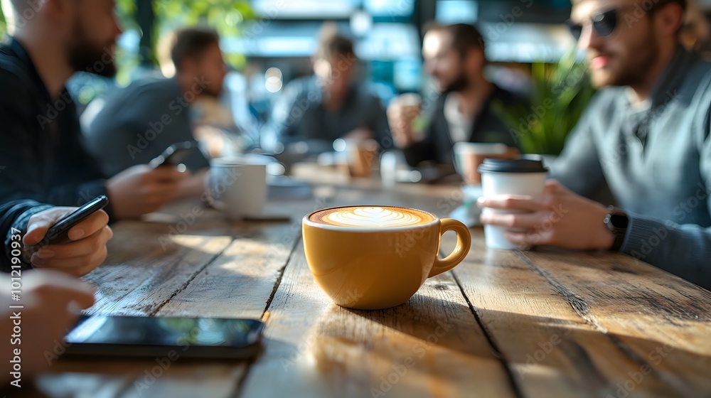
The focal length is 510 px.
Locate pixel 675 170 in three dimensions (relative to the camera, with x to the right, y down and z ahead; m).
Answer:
(0.89, -0.08, 1.43)

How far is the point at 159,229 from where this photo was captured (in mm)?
1152

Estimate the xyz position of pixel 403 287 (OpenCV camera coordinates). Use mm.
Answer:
(57, 105, 608)

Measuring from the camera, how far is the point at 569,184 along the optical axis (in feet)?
6.14

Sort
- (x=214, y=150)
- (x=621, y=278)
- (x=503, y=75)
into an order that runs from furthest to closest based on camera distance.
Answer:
1. (x=503, y=75)
2. (x=214, y=150)
3. (x=621, y=278)

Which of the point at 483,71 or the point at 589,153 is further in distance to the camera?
the point at 483,71

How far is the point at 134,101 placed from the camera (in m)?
2.45

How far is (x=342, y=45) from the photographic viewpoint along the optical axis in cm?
397

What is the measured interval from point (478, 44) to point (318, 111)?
53.4 inches

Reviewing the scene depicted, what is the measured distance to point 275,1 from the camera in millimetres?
6715

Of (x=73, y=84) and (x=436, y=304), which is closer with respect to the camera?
(x=436, y=304)

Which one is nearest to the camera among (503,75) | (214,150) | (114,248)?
(114,248)

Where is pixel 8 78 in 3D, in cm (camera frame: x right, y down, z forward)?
(-82, -28, 121)

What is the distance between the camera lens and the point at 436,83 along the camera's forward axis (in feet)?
11.6

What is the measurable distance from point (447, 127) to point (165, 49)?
1.83 meters

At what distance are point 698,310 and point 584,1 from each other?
52.2 inches

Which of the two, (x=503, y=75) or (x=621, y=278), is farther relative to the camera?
(x=503, y=75)

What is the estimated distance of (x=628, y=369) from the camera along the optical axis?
18.7 inches

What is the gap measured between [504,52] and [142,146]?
4.99m

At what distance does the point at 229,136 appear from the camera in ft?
10.7

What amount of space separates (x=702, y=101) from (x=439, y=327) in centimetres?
117

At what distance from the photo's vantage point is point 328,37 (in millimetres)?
4027

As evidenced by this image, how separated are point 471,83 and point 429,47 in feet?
1.44
